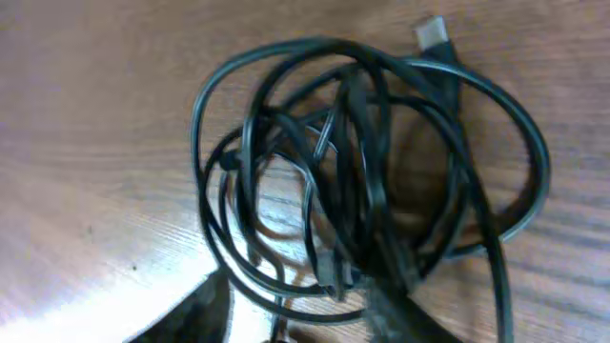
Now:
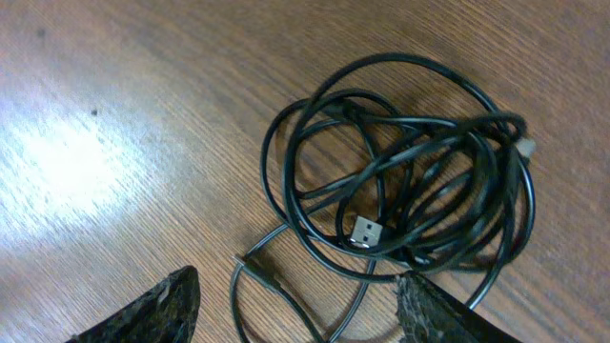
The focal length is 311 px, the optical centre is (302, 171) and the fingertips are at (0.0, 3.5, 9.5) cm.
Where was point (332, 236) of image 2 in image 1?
[313, 286]
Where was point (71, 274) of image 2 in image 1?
out of view
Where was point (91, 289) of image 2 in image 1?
out of view
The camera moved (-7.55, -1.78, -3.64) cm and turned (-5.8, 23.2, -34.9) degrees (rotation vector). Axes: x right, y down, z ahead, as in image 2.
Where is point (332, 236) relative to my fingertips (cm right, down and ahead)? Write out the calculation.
Same point in image 1: (313, 286)
Lens distortion: small
With the camera's turn undone = (313, 286) rotated by (5.8, -23.2, 34.9) degrees = (125, 209)
Shift in x = 125 - 332 = -207 px
Pixels from centre = 125 - 302 = -177 px
Depth = (focal length × move right - pixels from centre × move ahead) / shift = (311 × (-7.55) - (-177) × (-3.64)) / (-207) = (-2348.05 - 644.28) / (-207) = -2992.33 / (-207) = 14.5 cm
Right of the camera = (x - centre x) × depth / focal length = (332 - 302) × 14.5 / 311 = 1.4 cm
Down from the camera = (y - centre y) × depth / focal length = (236 - 171) × 14.5 / 311 = 3.0 cm
Offset = (right, down, depth) - fingertips = (1.4, 3.0, 14.5) - (0.0, 3.5, 9.5) = (1.4, -0.5, 5.0) cm
Between the fingers? no
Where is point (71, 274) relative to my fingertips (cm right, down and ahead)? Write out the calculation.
Same point in image 1: out of view, so can't triangulate
Estimated depth ≈ 18.8 cm
Right of the camera ≈ -14.2 cm
Down from the camera ≈ 6.4 cm
Offset = (right, down, depth) - fingertips = (-14.2, 6.4, 18.8) - (0.0, 3.5, 9.5) = (-14.2, 2.9, 9.3) cm
Between the fingers? no
